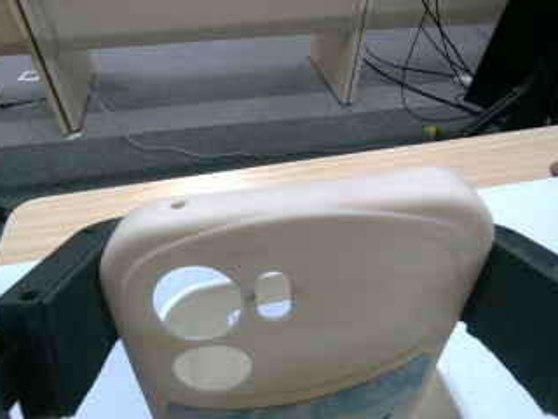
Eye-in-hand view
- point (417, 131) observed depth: 162.2 cm.
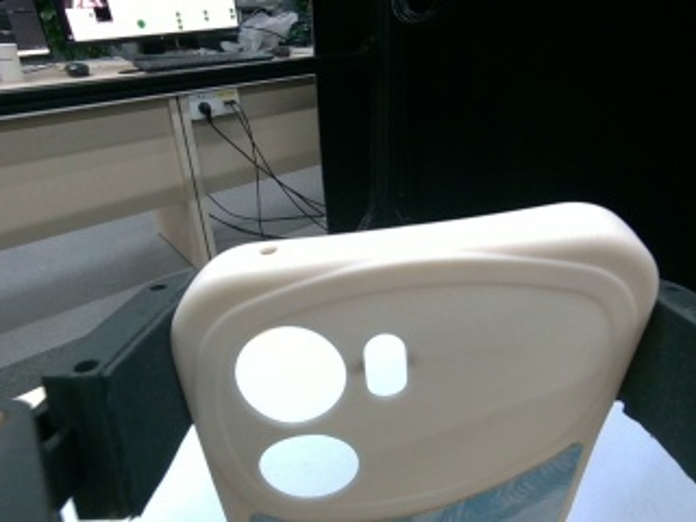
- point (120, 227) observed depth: 229.1 cm.
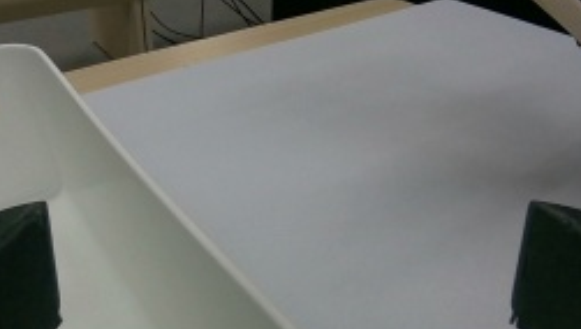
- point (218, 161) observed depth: 35.5 cm.
